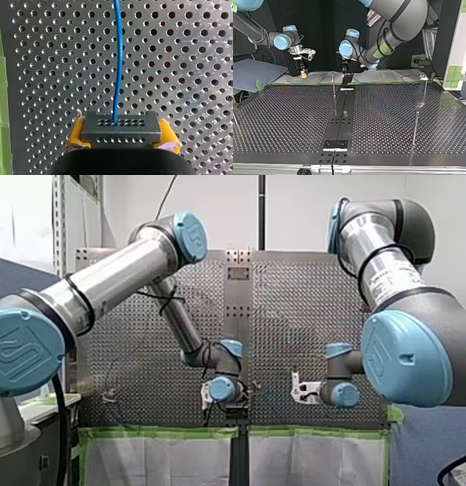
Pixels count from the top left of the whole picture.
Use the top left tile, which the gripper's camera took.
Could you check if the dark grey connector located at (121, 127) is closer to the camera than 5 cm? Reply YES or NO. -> NO
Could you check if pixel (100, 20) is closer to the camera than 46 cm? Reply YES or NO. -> YES
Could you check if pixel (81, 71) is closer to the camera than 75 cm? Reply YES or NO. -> YES
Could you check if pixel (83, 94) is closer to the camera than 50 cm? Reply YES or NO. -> YES
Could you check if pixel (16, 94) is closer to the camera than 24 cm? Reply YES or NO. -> NO
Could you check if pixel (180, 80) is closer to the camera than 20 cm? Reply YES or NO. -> NO
